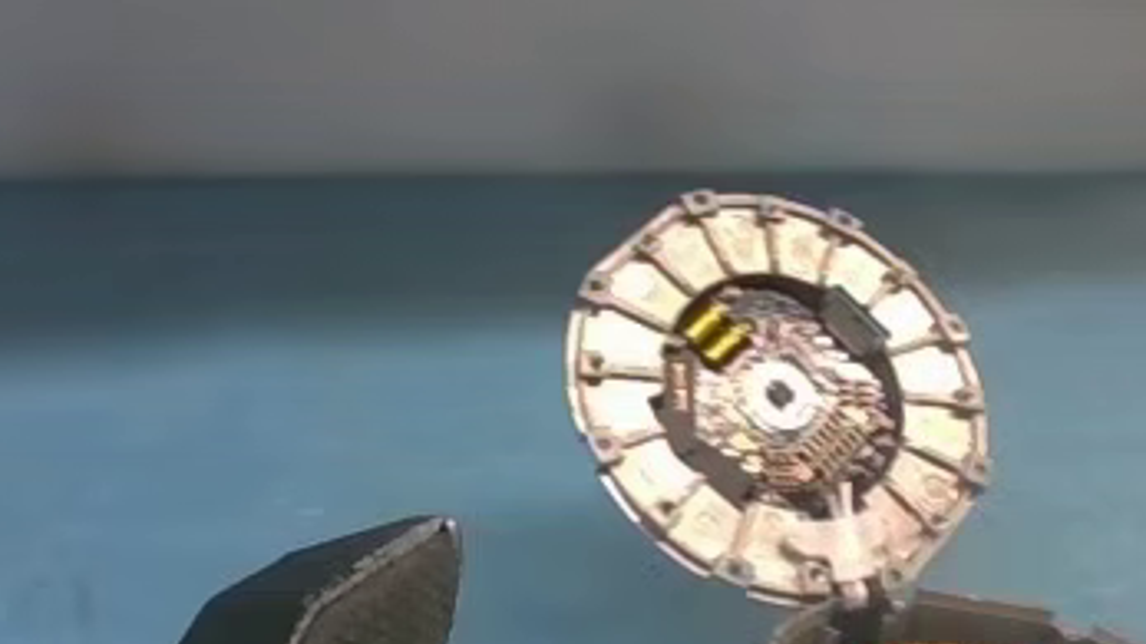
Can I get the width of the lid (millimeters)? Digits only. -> 90
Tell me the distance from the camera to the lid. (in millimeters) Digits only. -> 273
